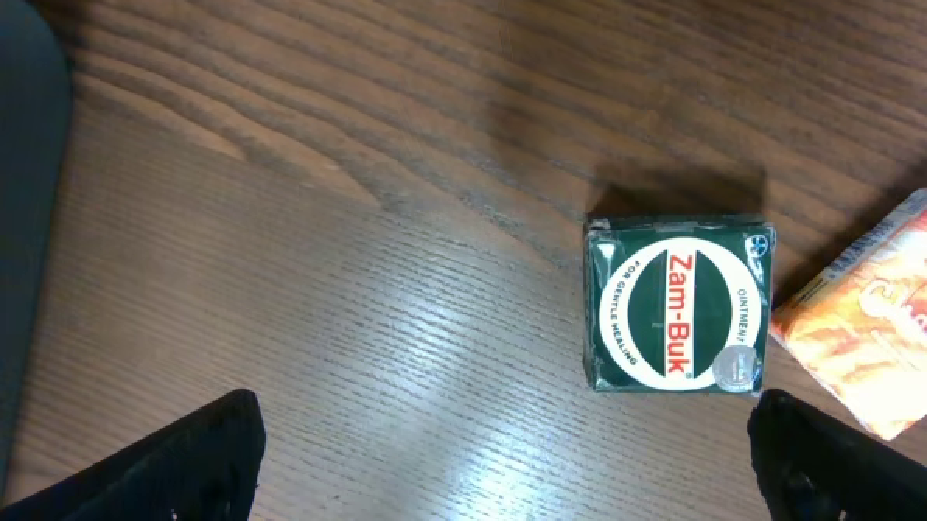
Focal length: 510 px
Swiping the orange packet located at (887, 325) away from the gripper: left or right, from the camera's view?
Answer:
right
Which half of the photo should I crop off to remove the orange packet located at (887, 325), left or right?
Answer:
right
